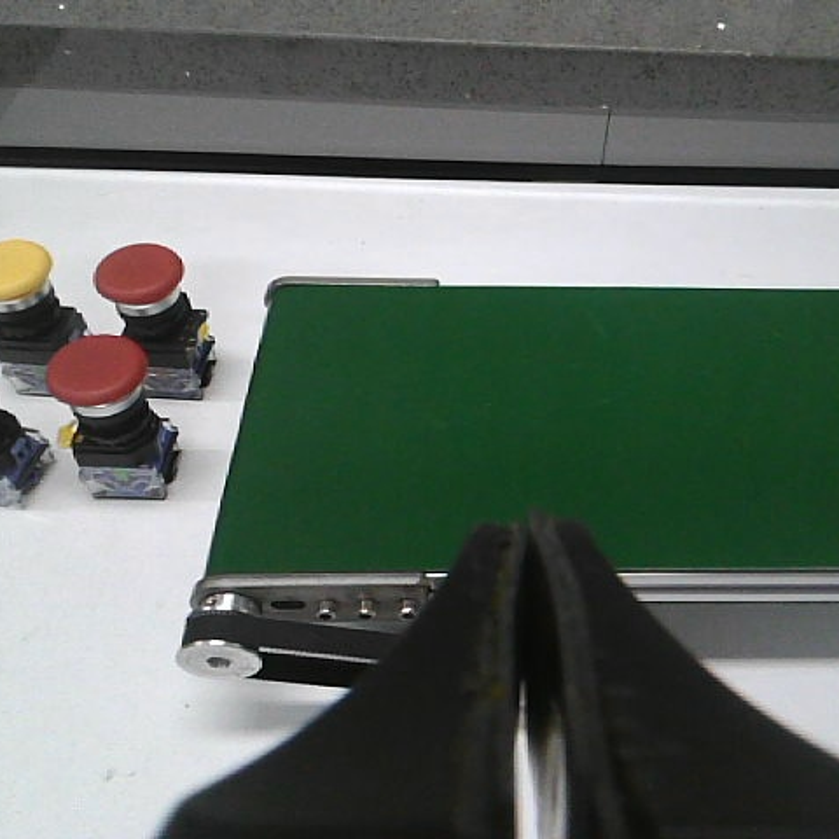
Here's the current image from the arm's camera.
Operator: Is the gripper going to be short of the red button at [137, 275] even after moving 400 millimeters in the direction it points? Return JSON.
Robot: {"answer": false}
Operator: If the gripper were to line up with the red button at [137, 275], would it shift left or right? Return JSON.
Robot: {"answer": "left"}
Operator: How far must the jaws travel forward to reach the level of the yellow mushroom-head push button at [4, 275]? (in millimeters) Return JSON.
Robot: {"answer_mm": 282}
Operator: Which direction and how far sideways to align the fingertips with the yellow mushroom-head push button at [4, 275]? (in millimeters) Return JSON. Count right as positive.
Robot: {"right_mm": -223}
